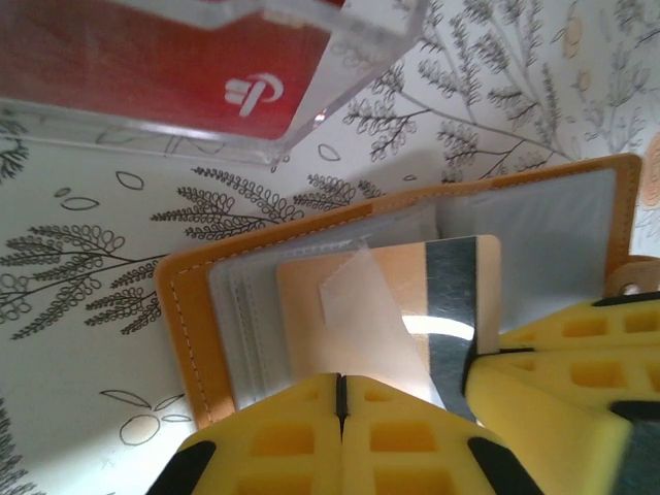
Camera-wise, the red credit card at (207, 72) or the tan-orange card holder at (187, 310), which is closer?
The red credit card.
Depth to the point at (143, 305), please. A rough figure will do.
About 9 centimeters.
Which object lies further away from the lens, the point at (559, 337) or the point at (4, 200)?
The point at (559, 337).
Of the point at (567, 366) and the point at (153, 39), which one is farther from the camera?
The point at (567, 366).
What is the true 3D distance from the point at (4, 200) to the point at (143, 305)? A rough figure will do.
About 3 centimeters.
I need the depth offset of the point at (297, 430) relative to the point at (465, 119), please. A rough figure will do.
About -6 centimeters.
